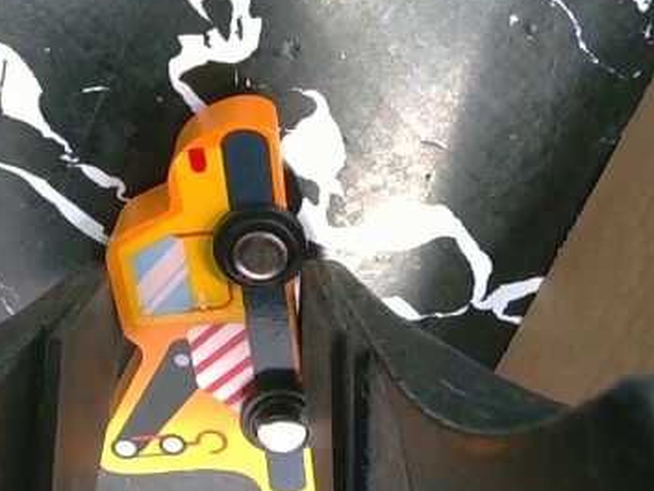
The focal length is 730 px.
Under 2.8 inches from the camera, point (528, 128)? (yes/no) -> no
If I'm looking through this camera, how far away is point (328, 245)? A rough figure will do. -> It's roughly 6 inches from the lens.
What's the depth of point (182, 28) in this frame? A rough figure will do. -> Depth: 5 inches.
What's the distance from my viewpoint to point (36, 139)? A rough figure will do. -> That's 5 inches.
